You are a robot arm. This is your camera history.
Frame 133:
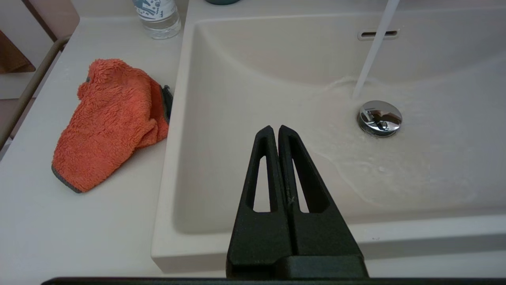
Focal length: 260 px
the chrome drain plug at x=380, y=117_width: 2.6 inches.
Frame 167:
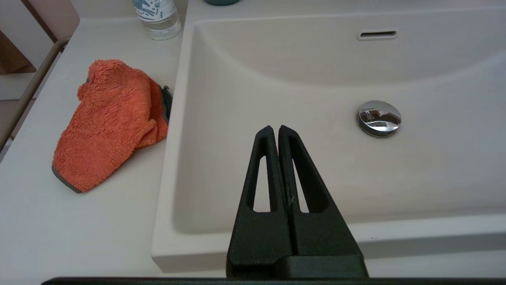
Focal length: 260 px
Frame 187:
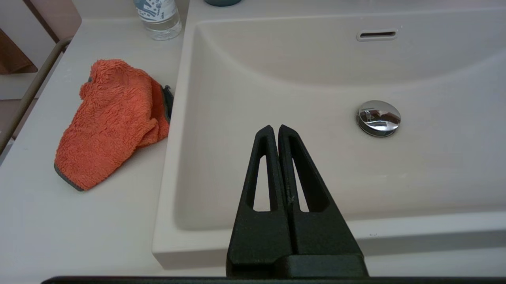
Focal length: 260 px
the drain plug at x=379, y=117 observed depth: 16.5 inches.
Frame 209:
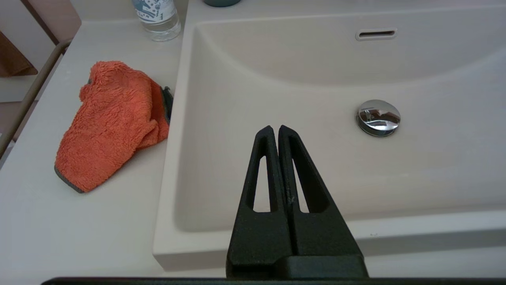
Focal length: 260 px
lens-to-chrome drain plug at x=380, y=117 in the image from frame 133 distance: 16.5 inches.
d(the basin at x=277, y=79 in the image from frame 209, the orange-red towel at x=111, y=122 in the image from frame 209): 11.1 inches.
